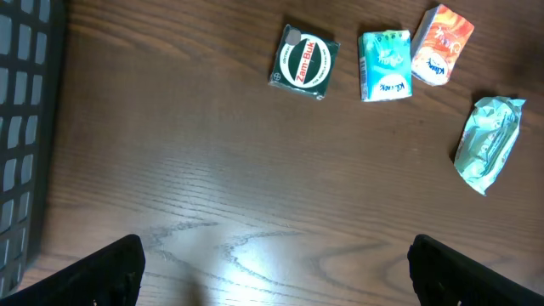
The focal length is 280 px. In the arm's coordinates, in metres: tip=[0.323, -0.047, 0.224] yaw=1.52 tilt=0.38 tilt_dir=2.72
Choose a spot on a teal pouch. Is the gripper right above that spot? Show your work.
Teal pouch: pixel (491, 127)
Where the gripper would land: (243, 161)
Error right in the picture ~ 0.308 m
Error up in the picture ~ 0.044 m
Picture right, in the arm's axes = (cos(yaw), sin(yaw)) = (cos(1.52), sin(1.52)) = (0.051, 0.999)
Picture up, in the arm's axes = (-sin(yaw), cos(yaw)) = (-0.999, 0.051)
Move = error right * picture right + error up * picture up = 0.308 * (0.051, 0.999) + 0.044 * (-0.999, 0.051) = (-0.028, 0.310) m
New position = tip + move = (0.323, -0.047) + (-0.028, 0.310) = (0.295, 0.263) m
Length of the move = sqrt((-0.028)**2 + 0.310**2) = 0.311 m
Lined up (within 0.02 m)? 0.311 >= 0.02, so no
